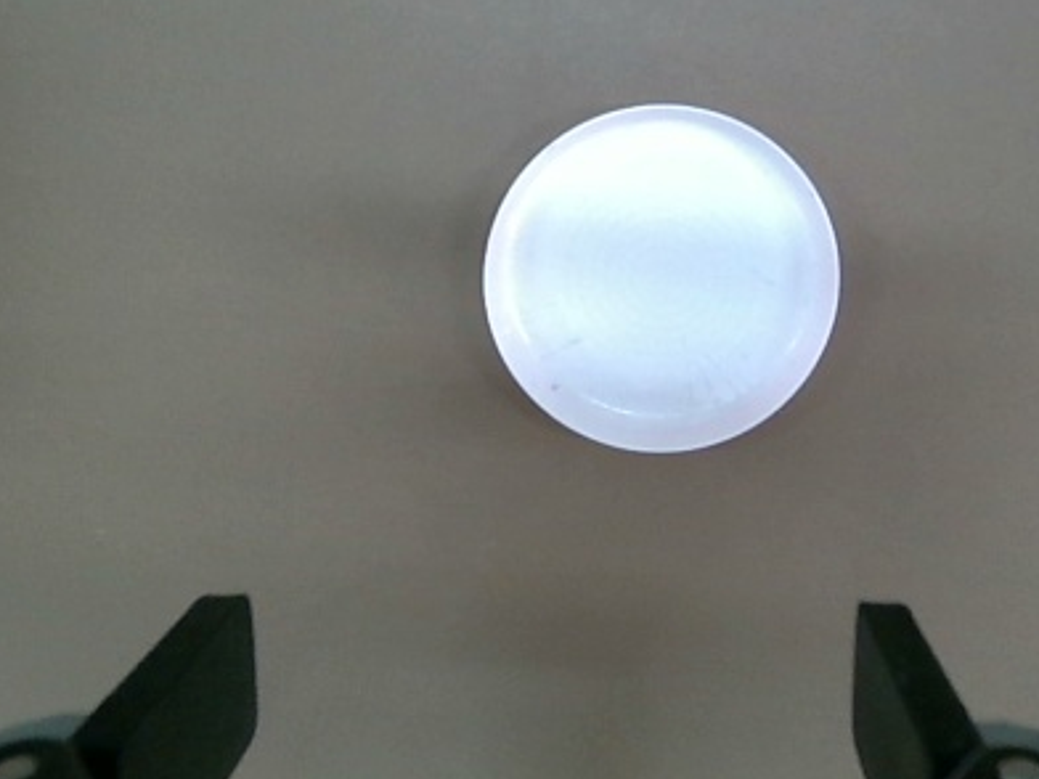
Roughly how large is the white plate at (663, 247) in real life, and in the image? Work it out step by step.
Real size ≈ 18.4 cm
Edges: (486, 279), (838, 279)
Apparent size = 838 - 486 = 352 px
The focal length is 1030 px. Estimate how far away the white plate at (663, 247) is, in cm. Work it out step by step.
Depth = focal length * real size / apparent size = 1030 * 18.4 / 352 = 53.8 cm
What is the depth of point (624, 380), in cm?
55.6
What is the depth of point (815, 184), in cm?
54.3
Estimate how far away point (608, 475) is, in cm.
57.2
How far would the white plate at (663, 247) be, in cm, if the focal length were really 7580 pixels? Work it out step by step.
Depth = focal length * real size / apparent size = 7580 * 18.4 / 352 = 396.2 cm
